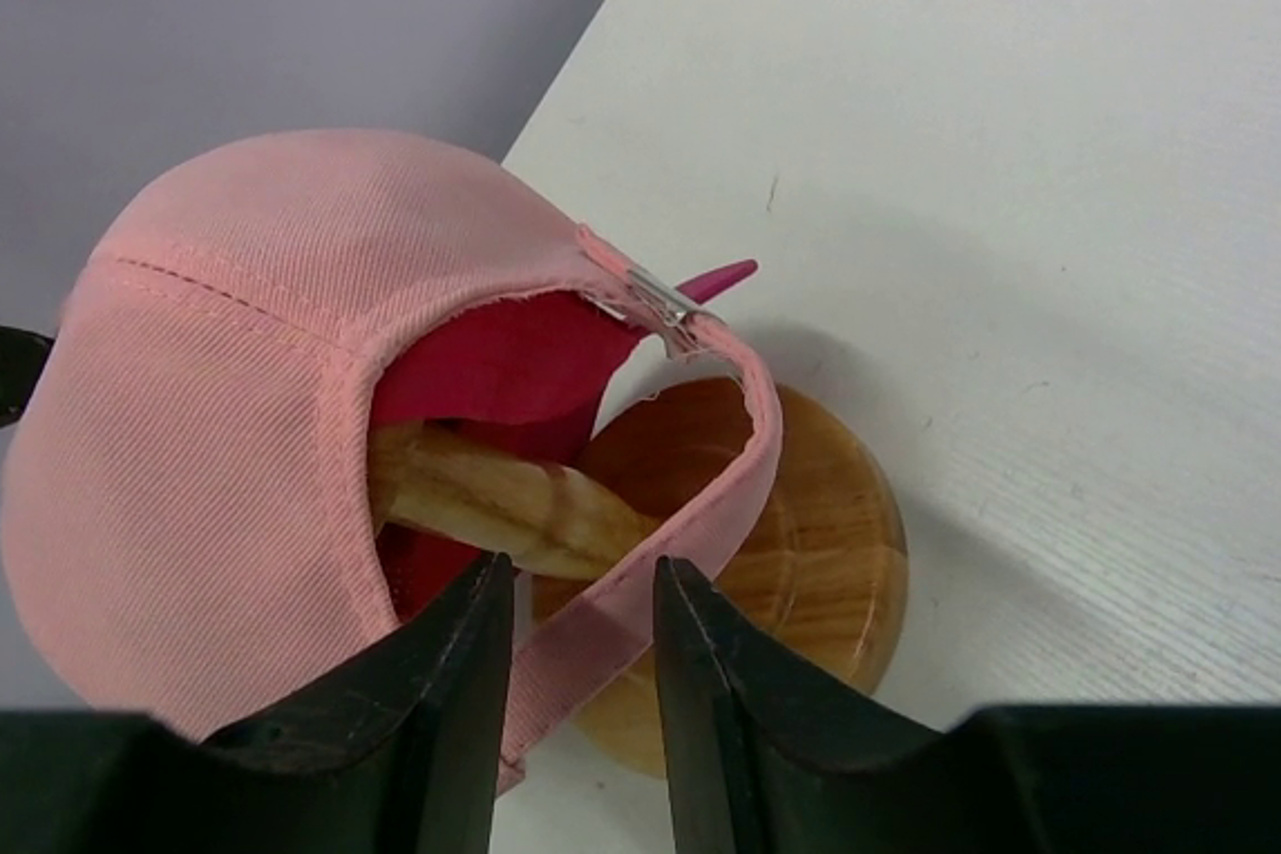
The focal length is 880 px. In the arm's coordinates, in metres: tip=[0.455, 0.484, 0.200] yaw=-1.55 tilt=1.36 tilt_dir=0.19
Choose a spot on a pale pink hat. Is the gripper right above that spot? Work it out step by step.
Pale pink hat: at (211, 430)
Where the gripper would land: (627, 582)
Error right in the picture ≈ -0.044 m
Error up in the picture ≈ 0.021 m
Picture right, in the arm's axes = (cos(yaw), sin(yaw)) = (cos(-1.55), sin(-1.55)) = (0.021, -1.000)
Picture up, in the arm's axes = (-sin(yaw), cos(yaw)) = (1.000, 0.021)
Move = error right × picture right + error up × picture up = -0.044 × (0.021, -1.000) + 0.021 × (1.000, 0.021) = (0.020, 0.044) m
Goal = tip + move = (0.455, 0.484) + (0.020, 0.044) = (0.475, 0.528) m
Distance to move = √(0.020² + 0.044²) = 0.048 m
Lined up (within 0.02 m)? 0.048 ≥ 0.02, so no
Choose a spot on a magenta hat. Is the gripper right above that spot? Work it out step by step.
Magenta hat: at (479, 390)
Where the gripper would land: (627, 582)
Error right in the picture ≈ -0.012 m
Error up in the picture ≈ 0.032 m
Picture right, in the arm's axes = (cos(yaw), sin(yaw)) = (cos(-1.55), sin(-1.55)) = (0.021, -1.000)
Picture up, in the arm's axes = (-sin(yaw), cos(yaw)) = (1.000, 0.021)
Move = error right × picture right + error up × picture up = -0.012 × (0.021, -1.000) + 0.032 × (1.000, 0.021) = (0.032, 0.013) m
Goal = tip + move = (0.455, 0.484) + (0.032, 0.013) = (0.487, 0.497) m
Distance to move = √(0.032² + 0.013²) = 0.035 m
Lined up (within 0.02 m)? 0.035 ≥ 0.02, so no
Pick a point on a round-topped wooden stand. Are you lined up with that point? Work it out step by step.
Round-topped wooden stand: at (812, 564)
Where the gripper would land: (627, 582)
Error right in the picture ≈ -0.024 m, ignoring height (the point only appears right of the landing spot because of the viewpoint)
Error up in the picture ≈ 0.044 m
Picture right, in the arm's axes = (cos(yaw), sin(yaw)) = (cos(-1.55), sin(-1.55)) = (0.021, -1.000)
Picture up, in the arm's axes = (-sin(yaw), cos(yaw)) = (1.000, 0.021)
Move = error right × picture right + error up × picture up = -0.024 × (0.021, -1.000) + 0.044 × (1.000, 0.021) = (0.043, 0.025) m
Goal = tip + move = (0.455, 0.484) + (0.043, 0.025) = (0.498, 0.509) m
Distance to move = √(0.043² + 0.025²) = 0.050 m
Lined up (within 0.02 m)? 0.050 ≥ 0.02, so no
